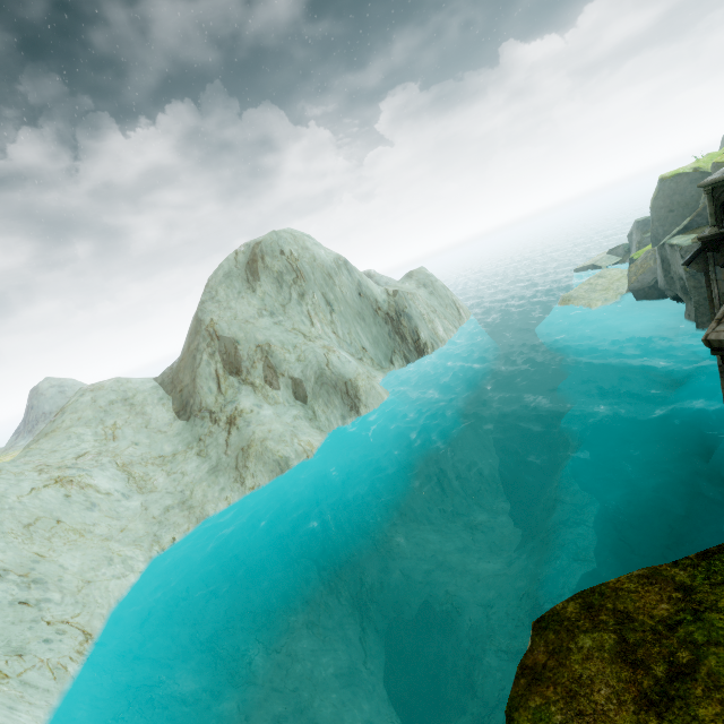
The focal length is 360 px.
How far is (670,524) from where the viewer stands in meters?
12.6

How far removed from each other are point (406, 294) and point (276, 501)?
19.4m

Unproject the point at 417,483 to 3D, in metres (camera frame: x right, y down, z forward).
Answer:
(3.34, 7.26, 21.61)

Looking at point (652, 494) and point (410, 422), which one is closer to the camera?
point (652, 494)

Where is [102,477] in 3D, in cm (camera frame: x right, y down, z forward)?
(-1272, 568, 1773)

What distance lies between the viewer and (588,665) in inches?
109

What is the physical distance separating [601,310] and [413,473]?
1661 cm

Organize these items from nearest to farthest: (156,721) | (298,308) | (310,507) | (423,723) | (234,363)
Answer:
(156,721) < (423,723) < (310,507) < (234,363) < (298,308)

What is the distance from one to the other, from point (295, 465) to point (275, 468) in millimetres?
1053

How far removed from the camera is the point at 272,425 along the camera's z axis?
20406 millimetres

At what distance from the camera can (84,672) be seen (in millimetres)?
11242

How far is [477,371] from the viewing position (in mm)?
31562

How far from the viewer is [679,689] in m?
2.32

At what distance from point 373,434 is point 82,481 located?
14.7 metres

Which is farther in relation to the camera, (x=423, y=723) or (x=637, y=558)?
(x=423, y=723)

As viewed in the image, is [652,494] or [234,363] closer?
[652,494]

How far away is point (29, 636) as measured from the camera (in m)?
11.3

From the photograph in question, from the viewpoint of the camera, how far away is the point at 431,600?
50.0 ft

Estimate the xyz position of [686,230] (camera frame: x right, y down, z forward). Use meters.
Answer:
(16.21, -6.59, 18.11)

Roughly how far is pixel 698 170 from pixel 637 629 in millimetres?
30185

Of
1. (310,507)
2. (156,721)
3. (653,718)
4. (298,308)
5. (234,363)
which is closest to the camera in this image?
(653,718)

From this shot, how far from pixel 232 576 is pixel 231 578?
0.31ft

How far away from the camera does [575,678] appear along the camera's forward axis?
2.75 meters
